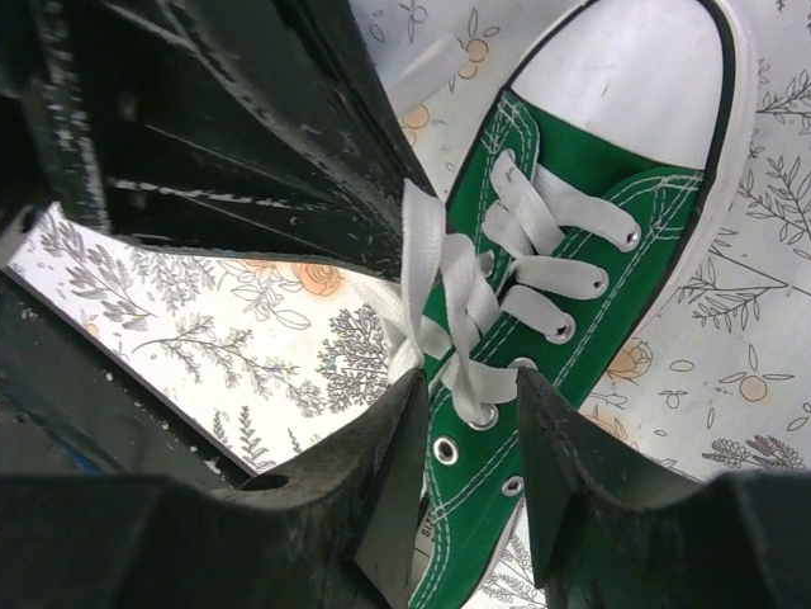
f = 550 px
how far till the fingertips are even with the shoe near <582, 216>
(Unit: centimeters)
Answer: Approximately 4.3 centimeters.
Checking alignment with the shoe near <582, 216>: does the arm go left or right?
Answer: Right.
